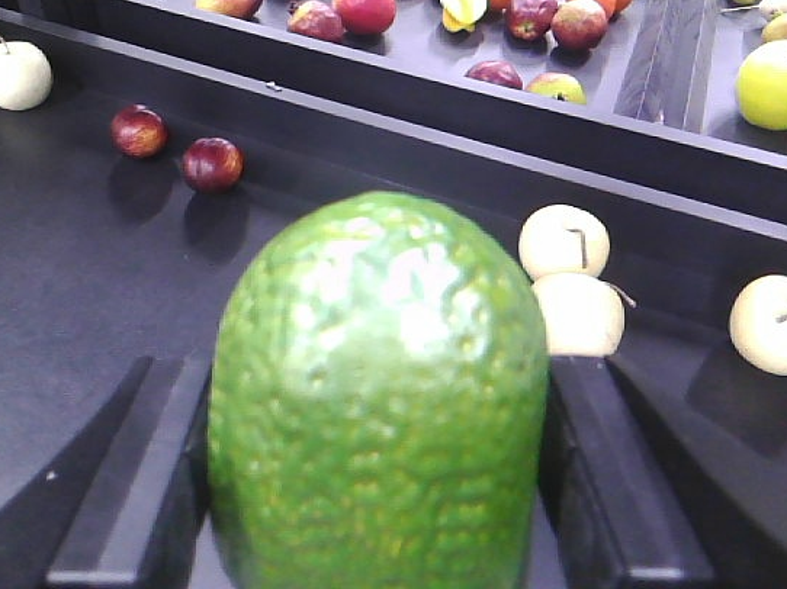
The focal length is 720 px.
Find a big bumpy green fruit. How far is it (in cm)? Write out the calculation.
Location: (382, 364)
Endpoints: (212, 390), (545, 390)
Apparent size = 545 - 212 = 333 px
Physical size ≈ 5.2 cm
Depth = focal length * physical size / apparent size = 720 * 5.2 / 333 = 11.2 cm
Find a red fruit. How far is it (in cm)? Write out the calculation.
Location: (137, 128)
Endpoints: (118, 112), (158, 152)
Apparent size = sqrt((158 - 118)^2 + (152 - 112)^2) = 57 px
Physical size ≈ 6.0 cm
Depth = focal length * physical size / apparent size = 720 * 6.0 / 57 = 75.8 cm
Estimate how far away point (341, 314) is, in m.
0.108
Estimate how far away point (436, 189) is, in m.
0.801
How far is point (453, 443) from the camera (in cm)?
10.3
